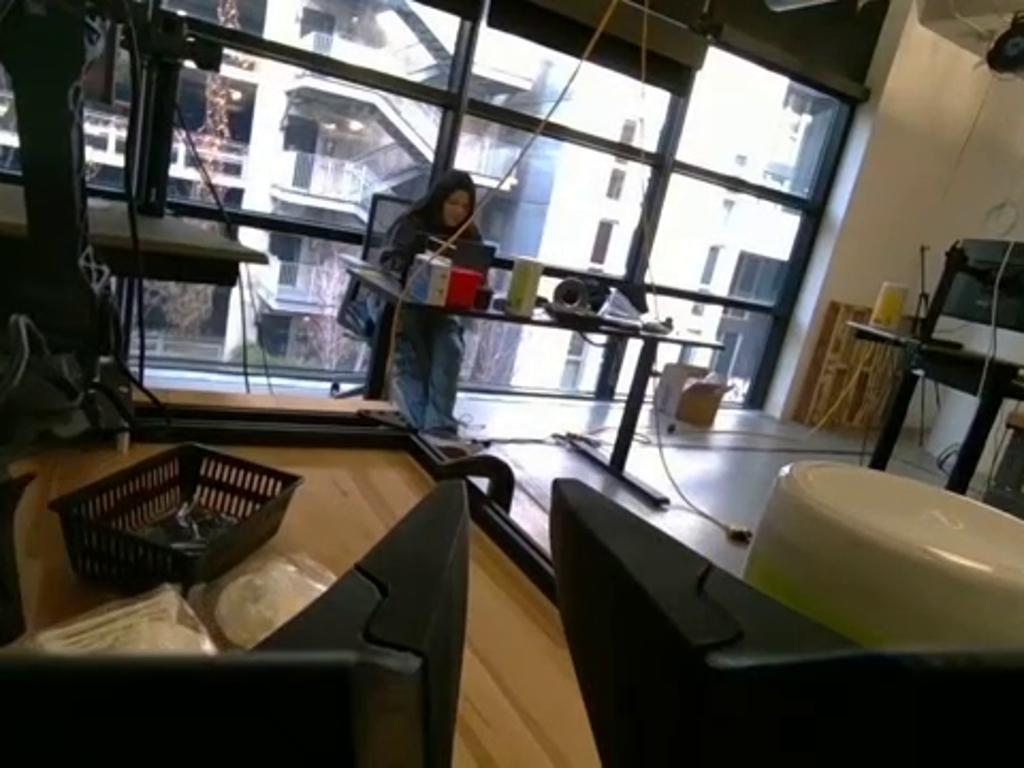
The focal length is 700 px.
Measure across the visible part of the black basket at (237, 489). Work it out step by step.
Real size ≈ 16.7 cm
Opposite edges: (71, 565), (284, 473)
Size in the image = √((284 − 71)² + (565 − 473)²) = 232 px
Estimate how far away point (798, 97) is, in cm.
432.3
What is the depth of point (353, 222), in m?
3.534
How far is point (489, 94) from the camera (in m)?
3.646
